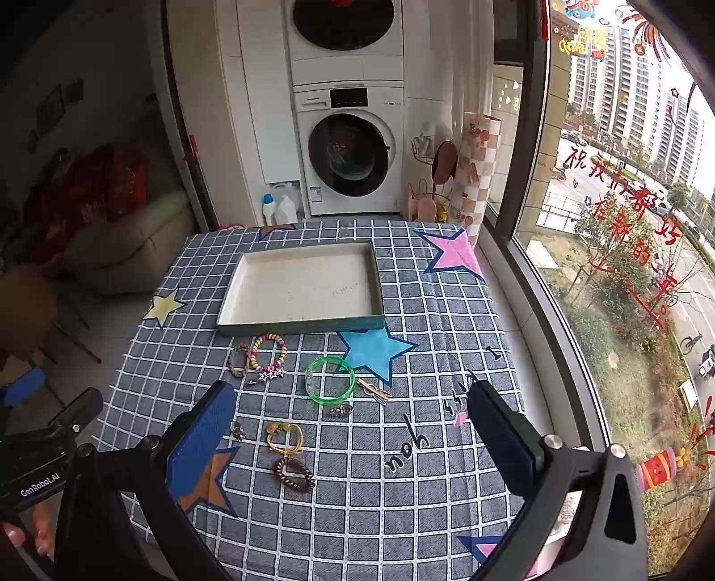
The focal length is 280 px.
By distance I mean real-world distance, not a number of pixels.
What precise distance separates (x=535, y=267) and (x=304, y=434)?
125.2 centimetres

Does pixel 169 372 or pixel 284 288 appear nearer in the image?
pixel 169 372

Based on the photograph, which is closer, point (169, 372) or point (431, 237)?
point (169, 372)

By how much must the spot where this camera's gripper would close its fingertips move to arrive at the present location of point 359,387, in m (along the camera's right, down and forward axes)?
(0.013, 0.084, 0.261)

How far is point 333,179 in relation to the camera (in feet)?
4.866

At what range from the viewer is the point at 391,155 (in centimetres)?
140.1

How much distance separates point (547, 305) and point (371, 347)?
934 millimetres

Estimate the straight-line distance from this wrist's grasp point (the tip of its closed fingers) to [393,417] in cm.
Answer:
26.2

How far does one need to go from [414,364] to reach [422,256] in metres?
0.267

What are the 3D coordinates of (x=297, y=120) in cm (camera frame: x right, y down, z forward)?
(-28.8, -101.9, 125.1)

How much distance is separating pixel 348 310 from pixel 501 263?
1.135 metres

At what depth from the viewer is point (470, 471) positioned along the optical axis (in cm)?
29.0

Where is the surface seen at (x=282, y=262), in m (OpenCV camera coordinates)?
(-0.149, -0.095, 0.589)

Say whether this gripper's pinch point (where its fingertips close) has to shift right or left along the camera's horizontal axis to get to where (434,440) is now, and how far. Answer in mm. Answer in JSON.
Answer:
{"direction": "right", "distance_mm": 113}

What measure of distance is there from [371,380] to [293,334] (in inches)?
6.13

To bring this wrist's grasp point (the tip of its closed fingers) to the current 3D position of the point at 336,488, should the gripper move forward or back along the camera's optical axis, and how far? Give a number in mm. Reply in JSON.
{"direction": "forward", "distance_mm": 163}

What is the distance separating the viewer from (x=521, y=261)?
3.690ft

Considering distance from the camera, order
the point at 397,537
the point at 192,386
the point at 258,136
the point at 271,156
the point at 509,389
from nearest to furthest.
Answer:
the point at 397,537, the point at 509,389, the point at 192,386, the point at 258,136, the point at 271,156

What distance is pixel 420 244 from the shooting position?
609 mm

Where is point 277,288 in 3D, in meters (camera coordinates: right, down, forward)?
(-0.144, -0.034, 0.533)

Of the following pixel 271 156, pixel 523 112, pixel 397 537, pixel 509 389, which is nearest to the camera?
pixel 397 537

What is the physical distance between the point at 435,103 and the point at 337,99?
1.840 feet

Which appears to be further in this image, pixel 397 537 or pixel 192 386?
pixel 192 386

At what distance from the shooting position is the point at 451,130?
4.052ft

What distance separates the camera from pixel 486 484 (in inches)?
10.79

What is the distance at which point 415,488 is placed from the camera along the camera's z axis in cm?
28.6

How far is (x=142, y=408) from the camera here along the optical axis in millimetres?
360
